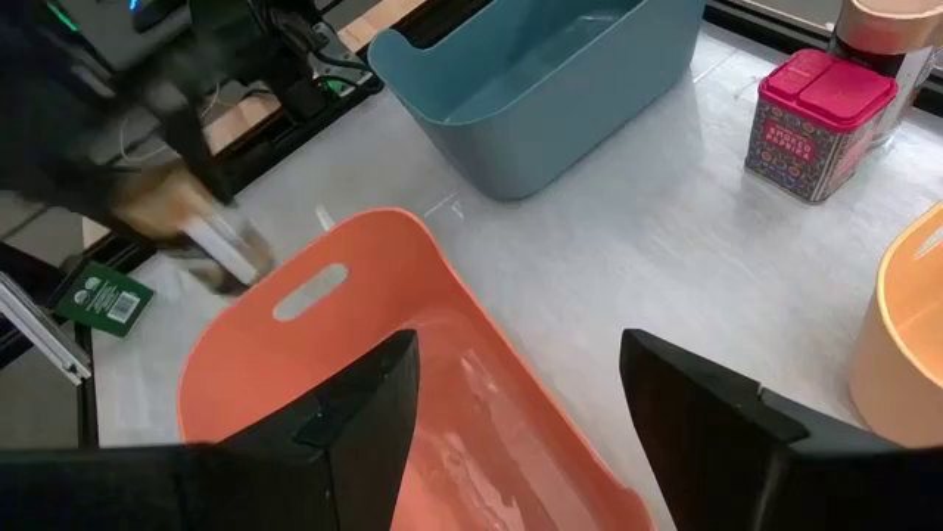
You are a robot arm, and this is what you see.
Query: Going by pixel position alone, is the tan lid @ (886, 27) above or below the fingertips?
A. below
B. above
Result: B.
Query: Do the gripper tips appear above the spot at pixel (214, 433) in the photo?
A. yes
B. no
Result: A.
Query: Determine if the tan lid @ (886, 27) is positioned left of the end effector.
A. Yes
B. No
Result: B.
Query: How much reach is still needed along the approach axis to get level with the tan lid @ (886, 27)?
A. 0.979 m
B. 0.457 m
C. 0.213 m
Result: C.
